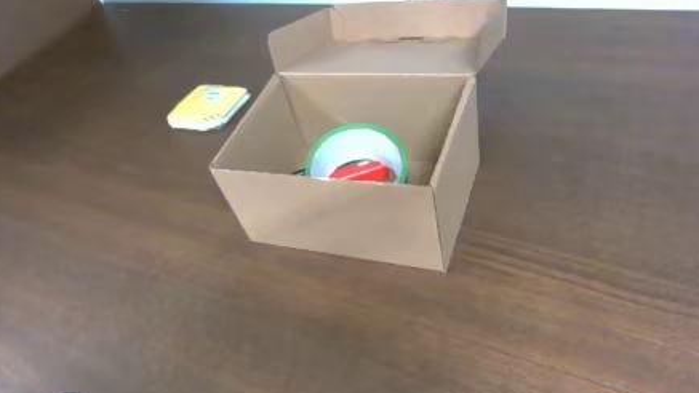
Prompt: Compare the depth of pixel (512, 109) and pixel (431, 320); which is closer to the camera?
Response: Pixel (431, 320).

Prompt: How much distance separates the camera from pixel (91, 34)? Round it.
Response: 97 cm.

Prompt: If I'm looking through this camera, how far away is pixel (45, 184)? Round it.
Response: 66 cm.

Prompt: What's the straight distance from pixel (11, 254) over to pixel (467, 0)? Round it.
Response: 56 cm.

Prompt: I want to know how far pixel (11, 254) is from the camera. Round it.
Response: 57 cm.

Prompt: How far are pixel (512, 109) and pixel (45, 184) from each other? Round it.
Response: 57 cm.

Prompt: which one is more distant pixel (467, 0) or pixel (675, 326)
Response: Pixel (467, 0).

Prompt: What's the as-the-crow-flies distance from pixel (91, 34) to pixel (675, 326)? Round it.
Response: 102 cm.

